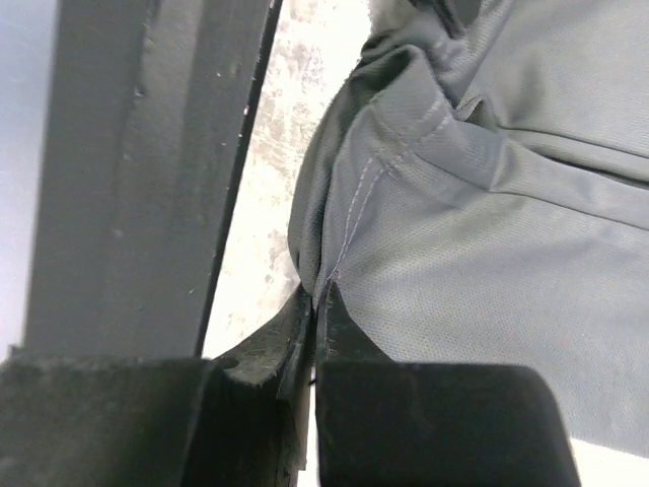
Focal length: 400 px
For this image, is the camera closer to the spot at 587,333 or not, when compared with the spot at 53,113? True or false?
true
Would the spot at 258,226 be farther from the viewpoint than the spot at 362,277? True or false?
true
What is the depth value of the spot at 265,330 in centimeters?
9.7 cm
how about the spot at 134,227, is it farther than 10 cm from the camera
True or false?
true
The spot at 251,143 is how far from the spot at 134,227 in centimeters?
8.4 cm
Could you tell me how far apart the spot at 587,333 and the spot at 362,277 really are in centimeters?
10.8 cm
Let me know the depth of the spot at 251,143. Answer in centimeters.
20.7 cm
